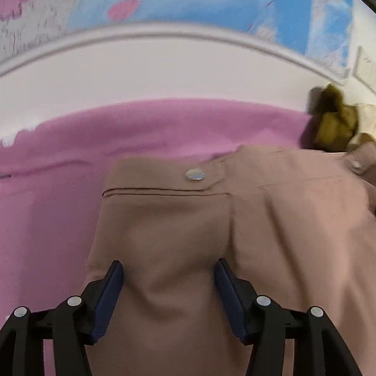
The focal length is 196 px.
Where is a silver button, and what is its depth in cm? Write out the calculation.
Position in the image: (194, 175)
Opposite edges: (184, 174), (205, 174)
Apparent size = 205 - 184 = 21 px
Real size ≈ 1.6 cm
Distance from the camera = focal length × real size / apparent size = 196 × 1.6 / 21 = 14.9 cm
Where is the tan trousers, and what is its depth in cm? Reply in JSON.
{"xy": [230, 250], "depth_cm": 10.9}
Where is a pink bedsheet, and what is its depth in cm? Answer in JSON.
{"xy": [41, 203], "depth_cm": 18.1}
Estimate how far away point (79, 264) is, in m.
0.141
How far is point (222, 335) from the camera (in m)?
0.086
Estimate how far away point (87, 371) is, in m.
0.040
